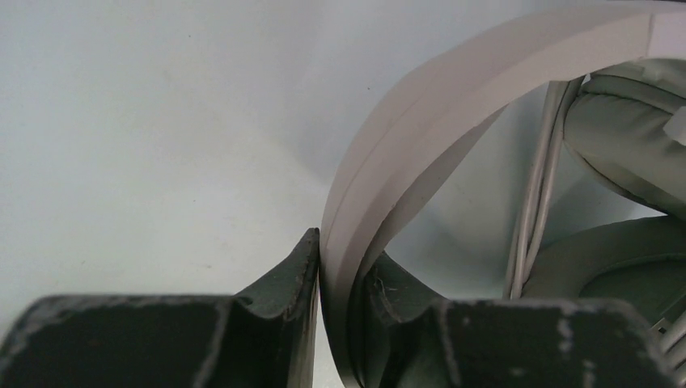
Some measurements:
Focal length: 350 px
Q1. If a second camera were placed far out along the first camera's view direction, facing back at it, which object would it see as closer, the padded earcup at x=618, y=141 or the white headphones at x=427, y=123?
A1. the padded earcup

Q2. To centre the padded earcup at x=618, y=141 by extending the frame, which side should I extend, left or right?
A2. right

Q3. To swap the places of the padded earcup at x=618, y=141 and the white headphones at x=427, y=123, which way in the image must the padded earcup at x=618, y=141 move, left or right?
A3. left

